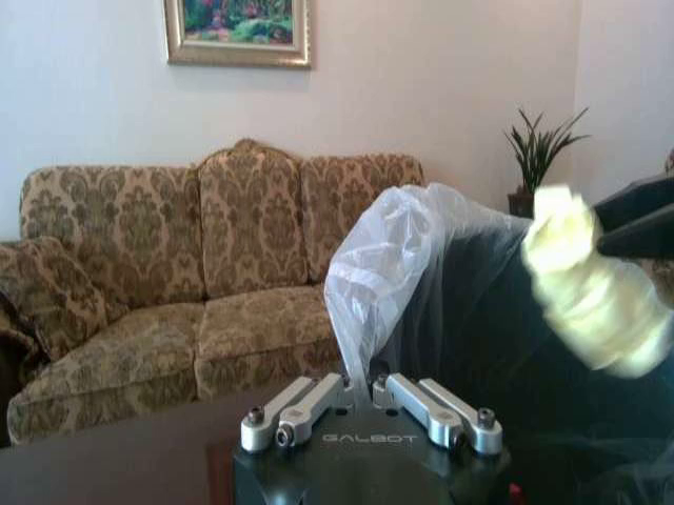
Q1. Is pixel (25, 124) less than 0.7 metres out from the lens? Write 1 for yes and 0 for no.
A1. 0

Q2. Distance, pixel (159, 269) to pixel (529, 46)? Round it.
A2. about 2.8 metres

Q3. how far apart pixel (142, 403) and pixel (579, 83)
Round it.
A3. about 3.4 metres

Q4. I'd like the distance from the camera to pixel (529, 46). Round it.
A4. about 2.6 metres

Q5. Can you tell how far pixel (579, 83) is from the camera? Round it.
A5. about 2.7 metres

